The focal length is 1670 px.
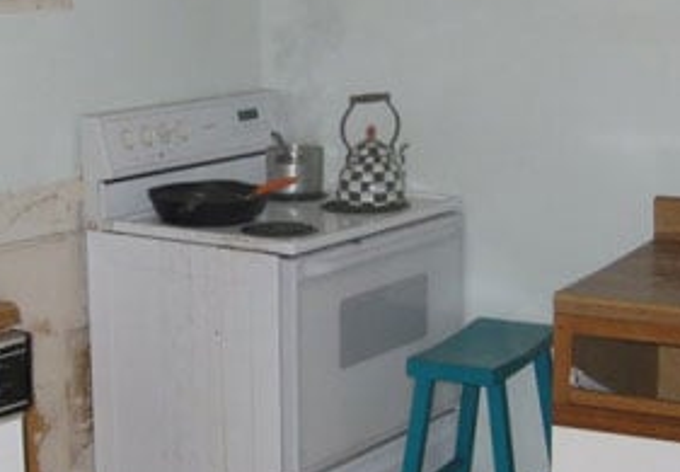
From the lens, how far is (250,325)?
159 inches

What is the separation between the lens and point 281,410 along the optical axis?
159 inches

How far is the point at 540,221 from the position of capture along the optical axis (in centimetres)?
451

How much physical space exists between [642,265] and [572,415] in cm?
46

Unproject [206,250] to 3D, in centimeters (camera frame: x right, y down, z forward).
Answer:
(-33, 4, 409)

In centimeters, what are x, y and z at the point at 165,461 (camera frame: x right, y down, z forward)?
(-45, 58, 428)

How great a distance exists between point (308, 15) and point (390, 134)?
16.8 inches

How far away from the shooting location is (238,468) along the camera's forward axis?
4.14 metres

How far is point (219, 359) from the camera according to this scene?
4113mm

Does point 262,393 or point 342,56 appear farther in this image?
point 342,56

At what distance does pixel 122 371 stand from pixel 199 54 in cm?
95

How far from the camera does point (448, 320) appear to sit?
4639 mm

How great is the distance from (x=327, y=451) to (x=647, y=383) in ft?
2.64

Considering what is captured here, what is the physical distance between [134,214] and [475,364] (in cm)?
97

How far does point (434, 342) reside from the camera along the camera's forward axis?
4598mm

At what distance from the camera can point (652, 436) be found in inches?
133

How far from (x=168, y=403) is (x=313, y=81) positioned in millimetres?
1133

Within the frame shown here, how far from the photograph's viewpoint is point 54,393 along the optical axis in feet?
14.1

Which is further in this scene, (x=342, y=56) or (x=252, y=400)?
(x=342, y=56)

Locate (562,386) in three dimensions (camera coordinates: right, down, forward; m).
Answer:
(0.46, 0.31, 3.46)
